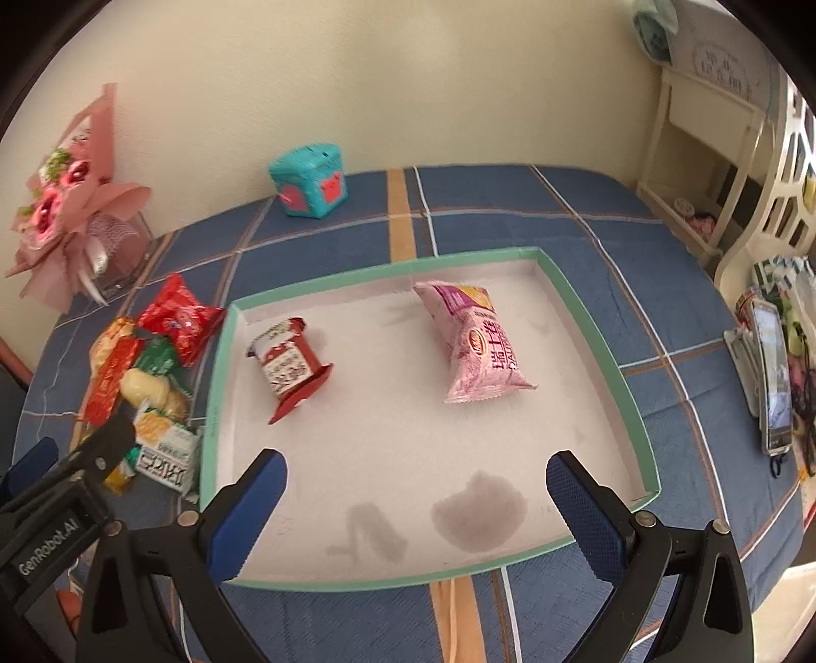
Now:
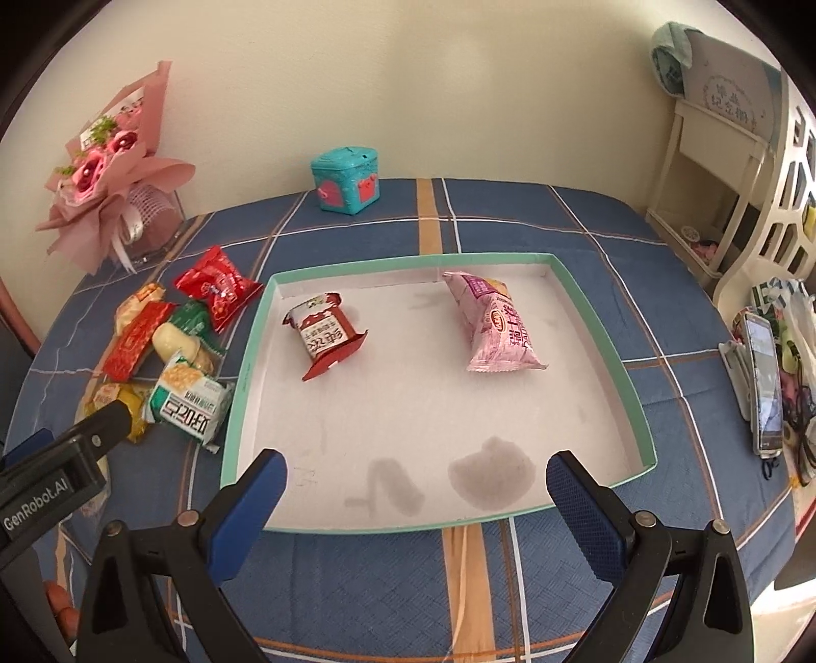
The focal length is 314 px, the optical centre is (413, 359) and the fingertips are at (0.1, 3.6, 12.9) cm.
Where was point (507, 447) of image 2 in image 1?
[494, 482]
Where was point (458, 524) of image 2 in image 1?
[445, 575]
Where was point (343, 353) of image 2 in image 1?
[310, 389]
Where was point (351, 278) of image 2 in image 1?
[317, 295]
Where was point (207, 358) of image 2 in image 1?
[177, 399]
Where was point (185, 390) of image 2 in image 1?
[157, 442]
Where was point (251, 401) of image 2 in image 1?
[223, 445]
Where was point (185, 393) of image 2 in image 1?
[158, 445]
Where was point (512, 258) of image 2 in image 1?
[493, 257]
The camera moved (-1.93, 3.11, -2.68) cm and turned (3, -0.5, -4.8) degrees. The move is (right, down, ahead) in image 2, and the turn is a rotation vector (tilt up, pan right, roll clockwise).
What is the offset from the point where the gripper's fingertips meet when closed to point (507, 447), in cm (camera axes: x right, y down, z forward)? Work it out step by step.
Match in image 1: (494, 482)
Lens distortion: too large to triangulate
Estimated depth ≈ 20.8 cm
Right of the camera ≈ 6.6 cm
Down from the camera ≈ 6.2 cm
From the fingertips = (right, down, depth) − fingertips = (6.6, 6.2, 20.8) − (0.1, 3.6, 12.9) = (6.5, 2.6, 7.9) cm
If I closed now, would that point be between the fingertips? no
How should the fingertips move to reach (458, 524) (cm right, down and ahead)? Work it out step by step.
Match in image 1: (445, 575)
Lens distortion: too large to triangulate
Estimated depth ≈ 15.3 cm
Right of the camera ≈ 2.5 cm
Down from the camera ≈ 9.0 cm
From the fingertips = (right, down, depth) − fingertips = (2.5, 9.0, 15.3) − (0.1, 3.6, 12.9) = (2.4, 5.4, 2.4) cm
If I closed now, would that point be between the fingertips? no
